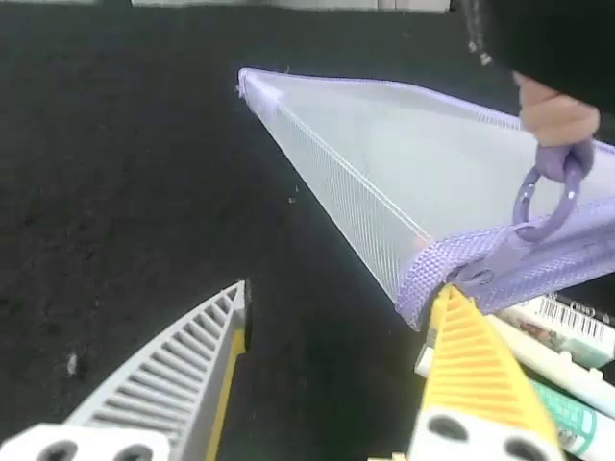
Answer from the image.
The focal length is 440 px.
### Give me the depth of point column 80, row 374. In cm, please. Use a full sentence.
Looking through the camera, point column 80, row 374 is about 20.4 cm away.

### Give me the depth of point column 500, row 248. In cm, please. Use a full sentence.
Point column 500, row 248 lies at roughly 12.7 cm from the camera.

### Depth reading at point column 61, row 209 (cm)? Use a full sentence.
Point column 61, row 209 is at a depth of 26.4 cm.

